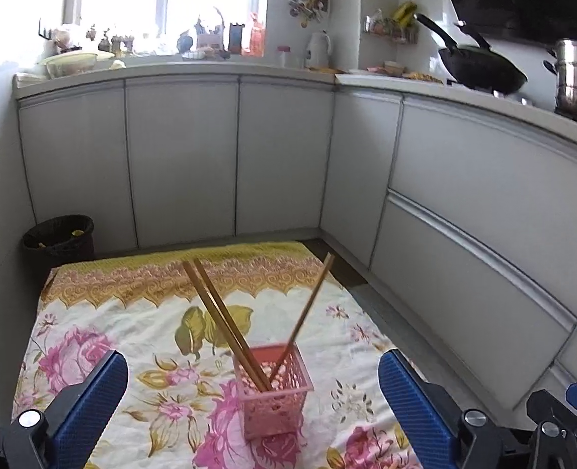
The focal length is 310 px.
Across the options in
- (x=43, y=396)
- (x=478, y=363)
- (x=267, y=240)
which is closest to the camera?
(x=43, y=396)

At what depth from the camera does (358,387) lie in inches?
15.99

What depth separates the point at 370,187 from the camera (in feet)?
3.58

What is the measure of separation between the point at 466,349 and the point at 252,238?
0.94 meters

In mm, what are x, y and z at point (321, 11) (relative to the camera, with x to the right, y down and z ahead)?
(226, -1300, 1461)

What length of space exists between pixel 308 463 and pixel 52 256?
2.678 ft

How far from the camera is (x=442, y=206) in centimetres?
80.4

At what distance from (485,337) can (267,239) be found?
0.97m

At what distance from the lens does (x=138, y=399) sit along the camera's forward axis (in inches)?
13.23

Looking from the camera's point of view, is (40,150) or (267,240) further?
(267,240)

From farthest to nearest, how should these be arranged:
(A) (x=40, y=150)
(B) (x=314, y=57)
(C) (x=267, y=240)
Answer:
(B) (x=314, y=57) → (C) (x=267, y=240) → (A) (x=40, y=150)

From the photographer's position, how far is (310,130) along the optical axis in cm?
121.2

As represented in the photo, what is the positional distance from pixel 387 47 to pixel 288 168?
3.080ft

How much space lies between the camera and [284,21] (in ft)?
4.72

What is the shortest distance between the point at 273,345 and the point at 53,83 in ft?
3.42

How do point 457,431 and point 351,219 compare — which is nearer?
point 457,431

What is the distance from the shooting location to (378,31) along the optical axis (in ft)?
4.22

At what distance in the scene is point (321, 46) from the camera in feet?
4.79

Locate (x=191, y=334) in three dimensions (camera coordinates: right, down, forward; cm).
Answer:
(-15.5, 16.0, 46.3)

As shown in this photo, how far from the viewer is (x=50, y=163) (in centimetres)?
82.1

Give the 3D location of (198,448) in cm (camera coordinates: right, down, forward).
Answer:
(-10.1, 25.2, 29.2)

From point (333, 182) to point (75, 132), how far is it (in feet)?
3.34

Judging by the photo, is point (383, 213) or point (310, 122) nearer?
point (383, 213)
